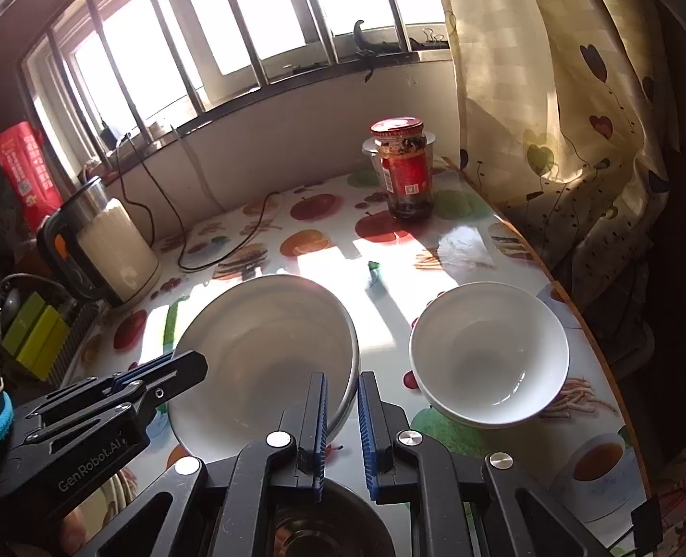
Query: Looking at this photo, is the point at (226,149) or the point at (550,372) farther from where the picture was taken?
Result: It's the point at (226,149).
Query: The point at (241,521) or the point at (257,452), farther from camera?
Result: It's the point at (257,452).
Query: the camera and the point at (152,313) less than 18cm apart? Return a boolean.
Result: False
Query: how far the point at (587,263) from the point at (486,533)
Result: About 50.1cm apart.
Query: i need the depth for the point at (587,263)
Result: Approximately 36.7cm.
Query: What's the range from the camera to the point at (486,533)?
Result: 4.5cm or so.
